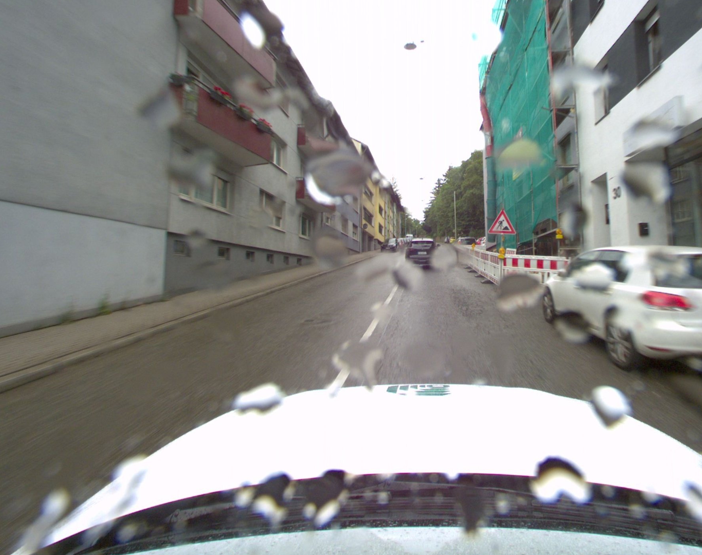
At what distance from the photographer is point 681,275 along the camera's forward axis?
3.70m

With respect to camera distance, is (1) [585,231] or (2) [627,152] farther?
(1) [585,231]

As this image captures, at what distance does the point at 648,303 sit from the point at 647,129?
584 cm

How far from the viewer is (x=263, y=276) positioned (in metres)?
16.4

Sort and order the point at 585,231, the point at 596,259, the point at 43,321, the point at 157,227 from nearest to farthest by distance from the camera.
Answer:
1. the point at 596,259
2. the point at 43,321
3. the point at 157,227
4. the point at 585,231

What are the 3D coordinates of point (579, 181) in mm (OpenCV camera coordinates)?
(7881, -3232, 11987)

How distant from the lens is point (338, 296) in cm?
1103

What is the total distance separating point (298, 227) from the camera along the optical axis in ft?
67.5

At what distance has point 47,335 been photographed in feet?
23.7

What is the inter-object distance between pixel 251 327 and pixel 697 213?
9.89m

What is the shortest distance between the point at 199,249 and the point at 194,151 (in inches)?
111

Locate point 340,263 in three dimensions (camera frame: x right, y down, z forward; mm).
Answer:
(-533, -960, 24407)

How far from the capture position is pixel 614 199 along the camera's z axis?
31.2ft

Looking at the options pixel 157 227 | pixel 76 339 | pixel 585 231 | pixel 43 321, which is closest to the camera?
pixel 76 339

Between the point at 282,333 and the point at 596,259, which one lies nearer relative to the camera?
the point at 596,259

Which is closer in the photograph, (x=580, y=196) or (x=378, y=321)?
(x=378, y=321)

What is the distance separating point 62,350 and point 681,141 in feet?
39.8

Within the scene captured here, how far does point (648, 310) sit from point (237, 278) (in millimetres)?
12762

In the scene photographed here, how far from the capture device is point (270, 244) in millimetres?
17068

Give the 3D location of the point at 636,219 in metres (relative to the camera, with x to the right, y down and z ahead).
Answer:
(7.37, -1.44, 8.84)

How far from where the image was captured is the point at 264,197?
16.8 m

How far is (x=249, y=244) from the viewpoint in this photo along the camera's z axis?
15186mm

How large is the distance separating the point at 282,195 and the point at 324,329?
12.4 metres
